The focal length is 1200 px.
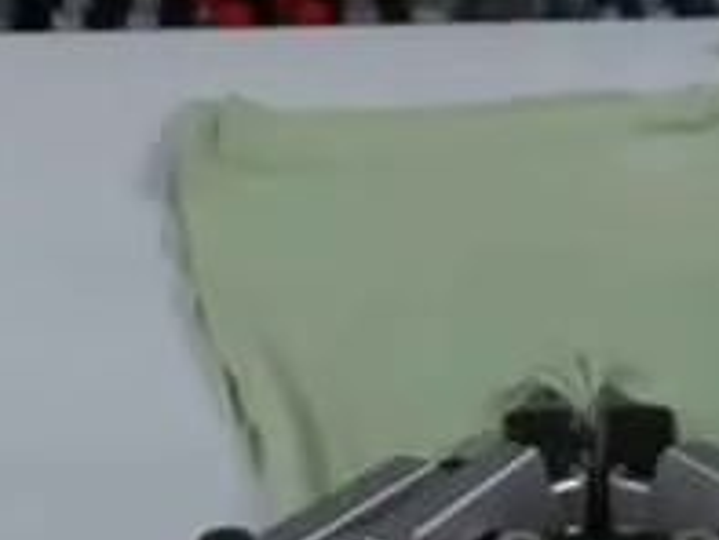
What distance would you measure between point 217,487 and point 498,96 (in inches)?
11.57

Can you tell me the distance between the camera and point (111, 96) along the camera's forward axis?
609 millimetres

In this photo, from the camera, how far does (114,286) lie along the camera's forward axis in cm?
48.7

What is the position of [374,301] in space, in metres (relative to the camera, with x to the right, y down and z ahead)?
(0.007, 0.011, 0.477)

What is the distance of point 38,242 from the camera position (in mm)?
508

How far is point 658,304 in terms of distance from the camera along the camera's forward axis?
47.5cm

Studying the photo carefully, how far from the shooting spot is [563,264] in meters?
0.496

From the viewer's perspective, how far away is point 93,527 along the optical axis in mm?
391

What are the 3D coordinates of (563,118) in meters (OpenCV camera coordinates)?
(0.104, -0.077, 0.597)

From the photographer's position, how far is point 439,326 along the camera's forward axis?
18.23 inches

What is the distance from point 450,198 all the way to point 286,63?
151mm

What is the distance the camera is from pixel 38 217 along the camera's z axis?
523 millimetres

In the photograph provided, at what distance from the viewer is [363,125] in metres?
0.583

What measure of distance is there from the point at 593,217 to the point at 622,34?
0.204 meters

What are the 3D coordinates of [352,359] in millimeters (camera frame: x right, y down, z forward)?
(-1, 31, 446)

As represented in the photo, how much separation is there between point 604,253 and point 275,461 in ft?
0.591
